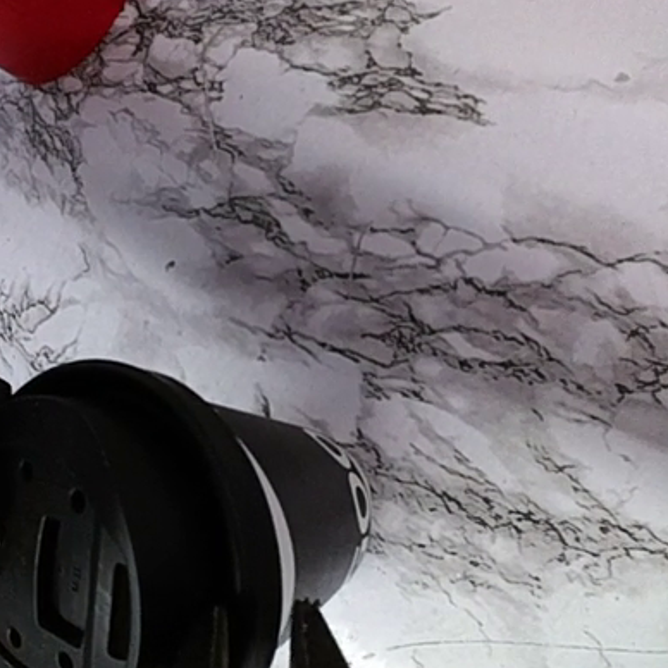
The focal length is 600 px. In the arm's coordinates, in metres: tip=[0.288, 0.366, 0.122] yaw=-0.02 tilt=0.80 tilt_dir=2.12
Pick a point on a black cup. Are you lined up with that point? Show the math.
Black cup: at (154, 507)
Spot straight below the gripper: (260, 634)
Gap right in the picture ≈ -0.014 m
Gap up in the picture ≈ 0.023 m
Picture right, in the arm's axes = (cos(yaw), sin(yaw)) = (cos(-0.02), sin(-0.02)) = (1.000, -0.020)
Picture up, in the arm's axes = (-sin(yaw), cos(yaw)) = (0.020, 1.000)
Move = gap right × picture right + gap up × picture up = -0.014 × (1.000, -0.020) + 0.023 × (0.020, 1.000) = (-0.014, 0.023) m
Target = tip + move = (0.288, 0.366) + (-0.014, 0.023) = (0.274, 0.389) m
Distance to move = √((-0.014)² + 0.023²) = 0.027 m
Lined up (within 0.02 m)? 0.027 ≥ 0.02, so no
